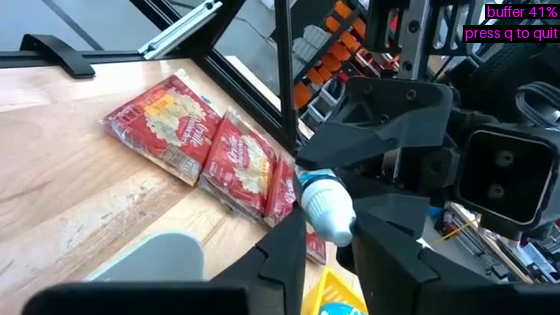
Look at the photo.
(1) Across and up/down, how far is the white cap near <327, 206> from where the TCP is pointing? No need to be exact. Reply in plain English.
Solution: Getting the TCP in line with the white cap near <327, 206> takes 0 centimetres left and 1 centimetre up.
